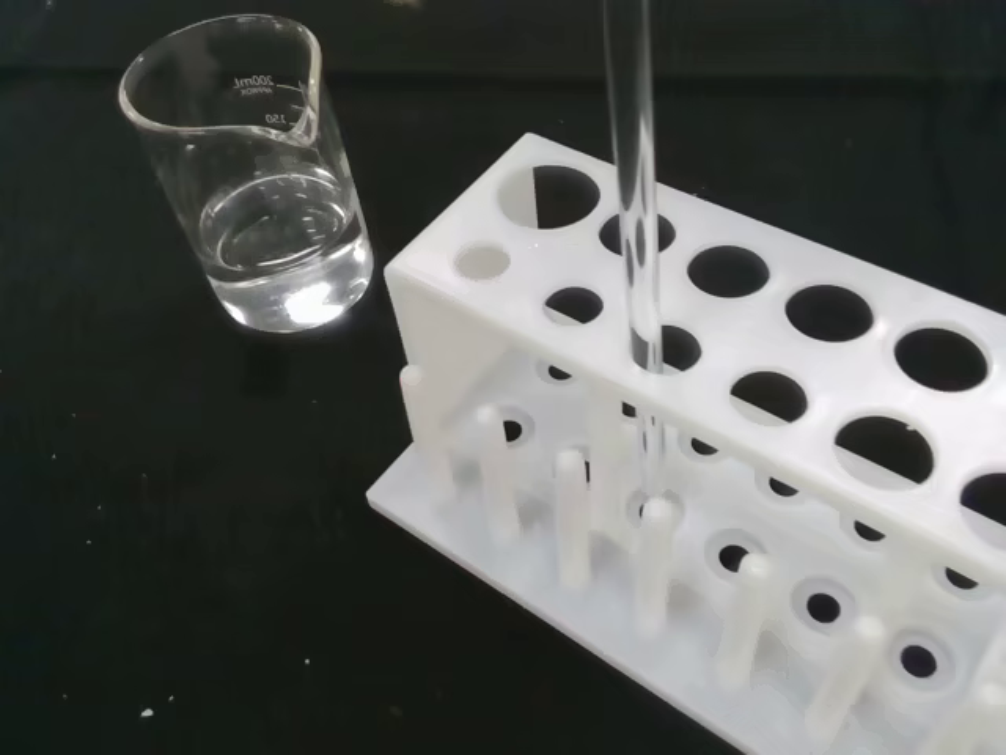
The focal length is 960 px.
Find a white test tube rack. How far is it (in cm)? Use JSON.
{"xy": [808, 590], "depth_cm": 28.9}
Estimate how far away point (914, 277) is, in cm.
36.9
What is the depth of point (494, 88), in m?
0.466
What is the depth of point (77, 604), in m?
0.312
